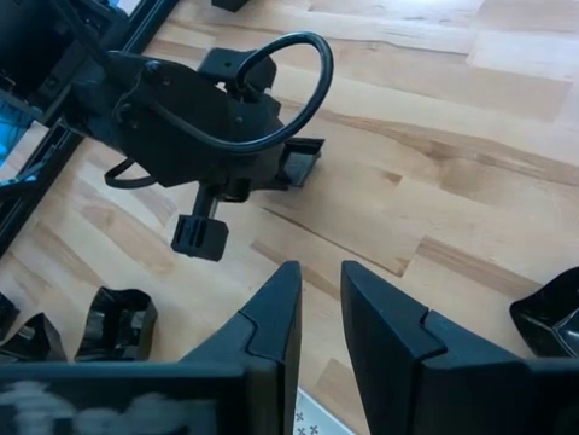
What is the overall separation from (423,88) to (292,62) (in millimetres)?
180

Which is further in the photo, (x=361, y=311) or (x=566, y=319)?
(x=566, y=319)

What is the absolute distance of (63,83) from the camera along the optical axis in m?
0.231

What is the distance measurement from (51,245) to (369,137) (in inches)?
19.03

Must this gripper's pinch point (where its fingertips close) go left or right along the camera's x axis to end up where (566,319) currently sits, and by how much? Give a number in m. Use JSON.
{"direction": "right", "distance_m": 0.177}

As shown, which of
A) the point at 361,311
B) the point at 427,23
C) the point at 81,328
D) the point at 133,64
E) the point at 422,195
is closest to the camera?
the point at 361,311

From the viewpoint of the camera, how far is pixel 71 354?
47.4cm

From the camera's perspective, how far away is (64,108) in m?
0.234

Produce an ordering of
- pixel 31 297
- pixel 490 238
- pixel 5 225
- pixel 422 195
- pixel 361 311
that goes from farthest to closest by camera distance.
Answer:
pixel 5 225 > pixel 31 297 > pixel 422 195 > pixel 490 238 > pixel 361 311

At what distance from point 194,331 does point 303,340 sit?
0.124 metres

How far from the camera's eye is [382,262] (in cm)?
34.9

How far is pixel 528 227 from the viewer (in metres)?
0.307

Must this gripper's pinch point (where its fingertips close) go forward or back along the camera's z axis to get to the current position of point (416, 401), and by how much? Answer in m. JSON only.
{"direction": "back", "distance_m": 0.046}

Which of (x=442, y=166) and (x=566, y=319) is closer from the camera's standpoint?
(x=566, y=319)

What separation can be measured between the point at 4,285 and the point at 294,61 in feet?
1.778

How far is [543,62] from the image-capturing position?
0.351 meters

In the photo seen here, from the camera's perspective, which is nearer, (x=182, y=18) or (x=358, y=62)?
(x=358, y=62)

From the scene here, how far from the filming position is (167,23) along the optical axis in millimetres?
674

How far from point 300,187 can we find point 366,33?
20.6 cm

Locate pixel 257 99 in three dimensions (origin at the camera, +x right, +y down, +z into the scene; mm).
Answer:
(-24, -89, 295)

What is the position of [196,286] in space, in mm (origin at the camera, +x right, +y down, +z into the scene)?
(-102, 76, 431)

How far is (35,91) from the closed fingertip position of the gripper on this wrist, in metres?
0.221

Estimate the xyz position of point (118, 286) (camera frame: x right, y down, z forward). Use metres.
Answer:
(-0.210, 0.085, 0.484)

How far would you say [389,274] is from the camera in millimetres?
342

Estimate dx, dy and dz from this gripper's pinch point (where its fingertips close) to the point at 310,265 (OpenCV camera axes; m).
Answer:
(0.009, 0.028, 0.270)

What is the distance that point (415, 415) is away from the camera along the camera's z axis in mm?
64

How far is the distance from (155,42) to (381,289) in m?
0.706
